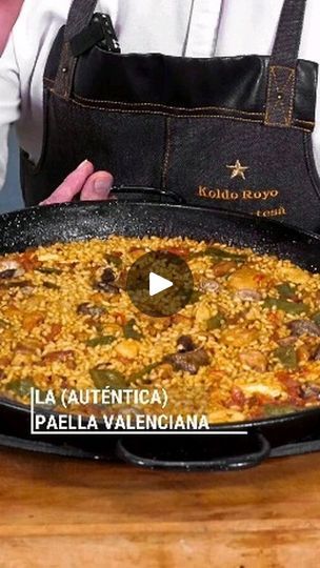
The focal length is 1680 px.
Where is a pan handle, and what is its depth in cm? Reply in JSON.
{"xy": [201, 463], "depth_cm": 159.8}
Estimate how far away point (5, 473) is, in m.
1.681
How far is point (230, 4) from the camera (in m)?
2.299
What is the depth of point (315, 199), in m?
2.251
